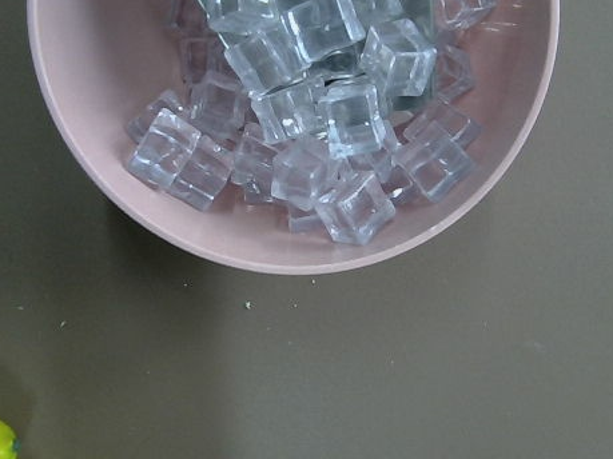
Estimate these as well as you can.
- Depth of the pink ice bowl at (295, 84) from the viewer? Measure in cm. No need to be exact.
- 25 centimetres
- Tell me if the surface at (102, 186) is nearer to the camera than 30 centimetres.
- yes
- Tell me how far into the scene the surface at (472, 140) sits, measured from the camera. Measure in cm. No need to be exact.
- 27 centimetres
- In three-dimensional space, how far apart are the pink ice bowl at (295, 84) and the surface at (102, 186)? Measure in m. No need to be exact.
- 0.09 metres
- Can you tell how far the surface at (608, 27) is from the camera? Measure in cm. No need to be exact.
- 33 centimetres
